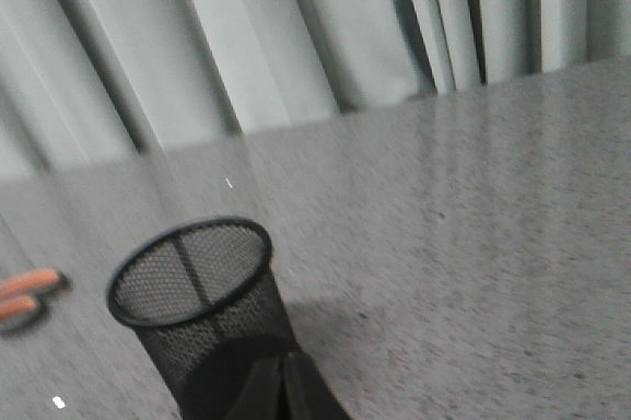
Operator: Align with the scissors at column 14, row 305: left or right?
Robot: left
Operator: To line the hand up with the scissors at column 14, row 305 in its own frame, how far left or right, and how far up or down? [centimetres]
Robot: left by 23.1, down by 13.8
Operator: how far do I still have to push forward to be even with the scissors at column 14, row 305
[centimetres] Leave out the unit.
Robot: 32.7
